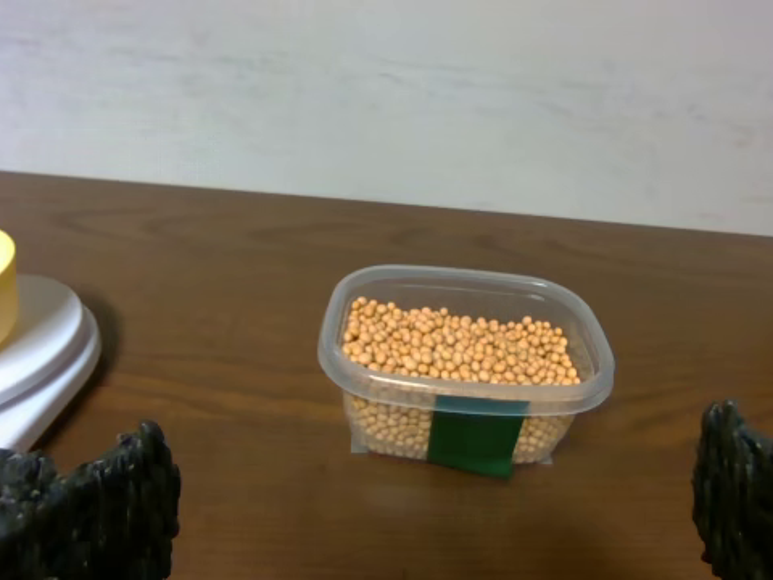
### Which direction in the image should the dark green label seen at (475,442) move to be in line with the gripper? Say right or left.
Left.

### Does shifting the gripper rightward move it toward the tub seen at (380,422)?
Nope.

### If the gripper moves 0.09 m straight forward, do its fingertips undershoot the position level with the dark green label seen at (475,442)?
Yep.

